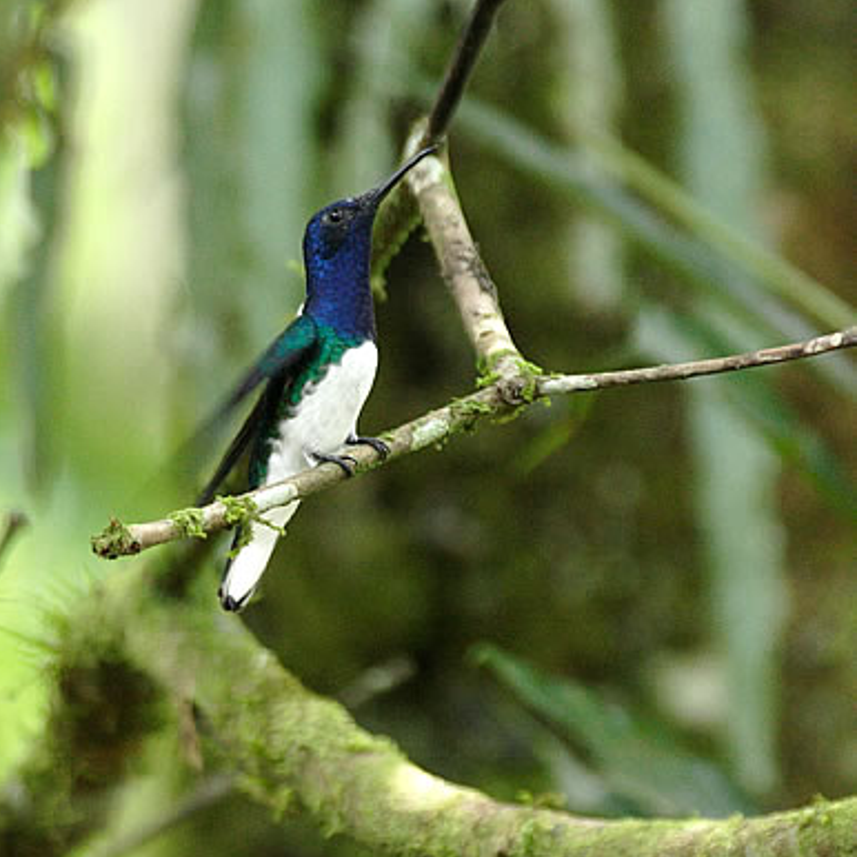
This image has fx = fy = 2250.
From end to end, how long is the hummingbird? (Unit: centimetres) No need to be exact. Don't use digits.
ten centimetres
